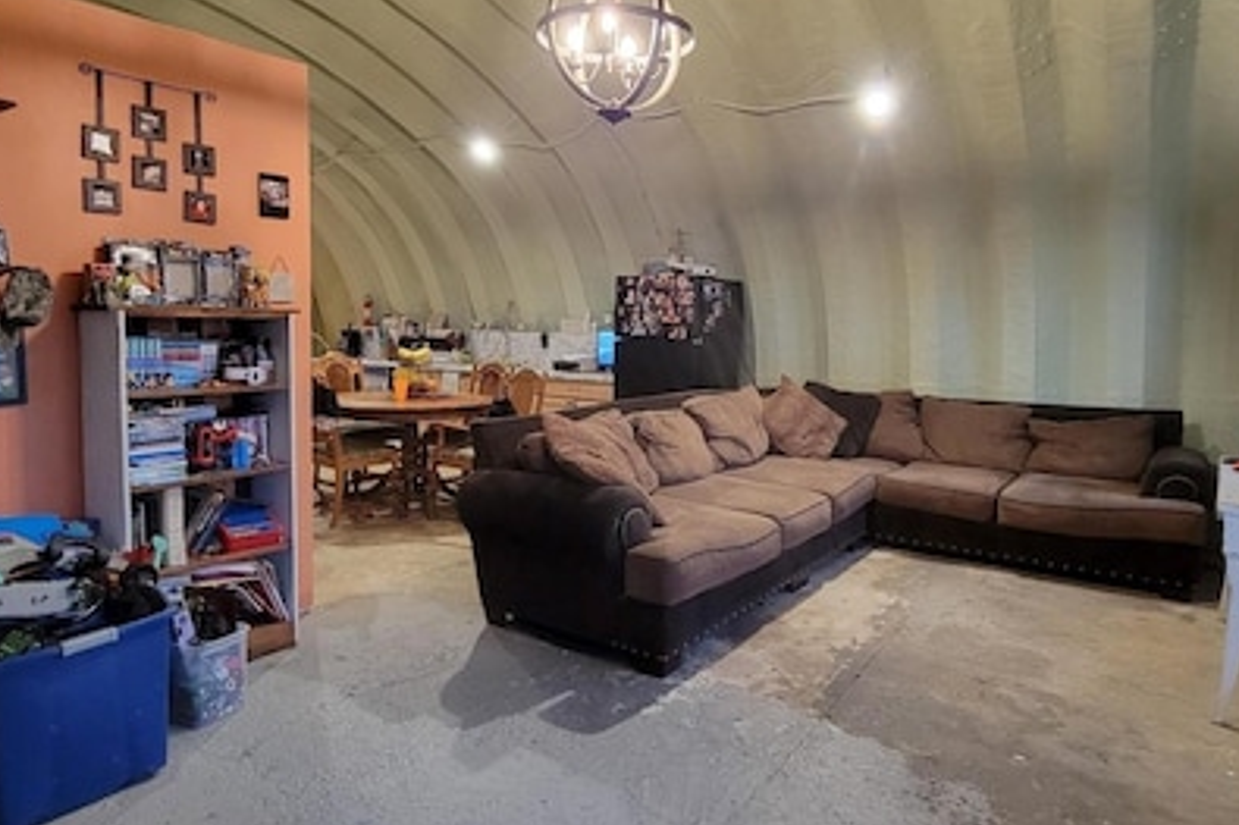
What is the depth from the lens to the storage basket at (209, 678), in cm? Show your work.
Edges: (197, 638), (197, 729)
True size across the line of sight: about 31.0 cm
Apparent size = 729 - 638 = 91 px
Focal length: about 810 px
Depth = focal length * true size / apparent size = 810 * 31.0 / 91 = 275.9 cm
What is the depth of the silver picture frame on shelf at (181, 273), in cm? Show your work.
Edges: (179, 243), (179, 304)
True size across the line of sight: about 23.8 cm
Apparent size = 304 - 243 = 61 px
Depth = focal length * true size / apparent size = 810 * 23.8 / 61 = 316.0 cm
